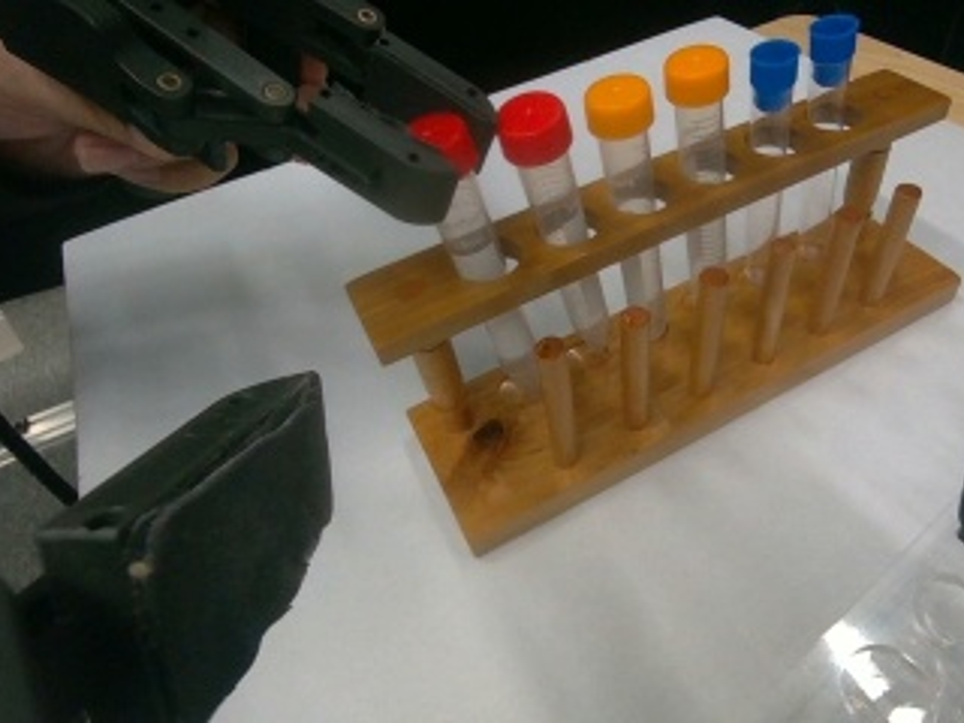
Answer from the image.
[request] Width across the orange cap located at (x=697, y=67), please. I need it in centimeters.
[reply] 1.9 centimeters
